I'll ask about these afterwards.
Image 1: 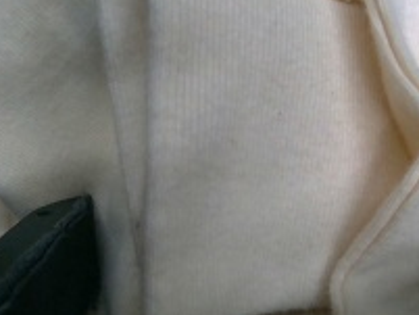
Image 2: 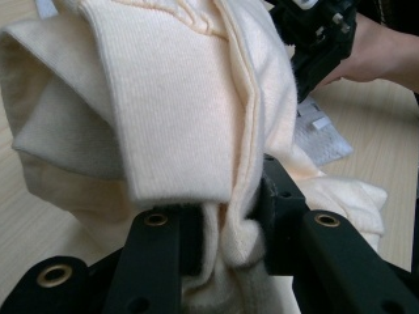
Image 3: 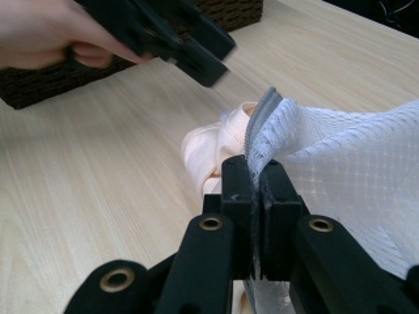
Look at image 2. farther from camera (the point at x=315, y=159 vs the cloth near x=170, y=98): point at x=315, y=159
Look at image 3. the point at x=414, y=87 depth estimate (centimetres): 32
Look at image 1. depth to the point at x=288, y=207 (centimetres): 8
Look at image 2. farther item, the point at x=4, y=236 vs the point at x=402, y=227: point at x=402, y=227
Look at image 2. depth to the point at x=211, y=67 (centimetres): 9
